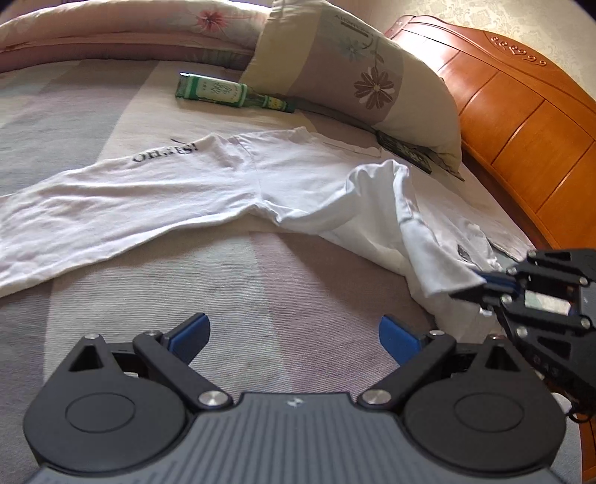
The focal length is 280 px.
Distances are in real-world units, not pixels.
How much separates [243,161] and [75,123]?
0.889 ft

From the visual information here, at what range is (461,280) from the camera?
0.17 metres

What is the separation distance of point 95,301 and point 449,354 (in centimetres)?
21.3

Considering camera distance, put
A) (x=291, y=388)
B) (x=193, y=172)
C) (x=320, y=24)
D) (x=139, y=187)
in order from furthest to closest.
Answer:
(x=320, y=24)
(x=193, y=172)
(x=139, y=187)
(x=291, y=388)

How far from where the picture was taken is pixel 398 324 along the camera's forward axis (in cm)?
12.1

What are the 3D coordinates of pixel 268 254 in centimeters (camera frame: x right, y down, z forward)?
(-2.4, 0.2, 25.6)

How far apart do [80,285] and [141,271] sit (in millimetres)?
53

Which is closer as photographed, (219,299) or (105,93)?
(219,299)

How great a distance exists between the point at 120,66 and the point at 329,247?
672 mm

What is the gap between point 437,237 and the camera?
0.39m

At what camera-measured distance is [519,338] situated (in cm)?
11.7

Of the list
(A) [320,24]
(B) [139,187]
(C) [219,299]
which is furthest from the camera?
(A) [320,24]

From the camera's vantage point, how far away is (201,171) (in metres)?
0.30

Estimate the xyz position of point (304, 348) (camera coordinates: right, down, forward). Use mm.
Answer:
(7, 74, 205)

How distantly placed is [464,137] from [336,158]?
0.85 meters

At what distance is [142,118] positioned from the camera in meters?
0.34

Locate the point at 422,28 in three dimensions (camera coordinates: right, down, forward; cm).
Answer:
(73.5, -129.1, 109.2)

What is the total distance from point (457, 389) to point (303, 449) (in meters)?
0.04

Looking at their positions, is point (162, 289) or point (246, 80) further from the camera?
point (246, 80)

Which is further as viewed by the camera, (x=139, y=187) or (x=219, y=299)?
(x=139, y=187)

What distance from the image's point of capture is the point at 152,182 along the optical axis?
0.837ft

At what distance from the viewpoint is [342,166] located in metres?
0.43

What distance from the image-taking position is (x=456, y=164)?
0.71m
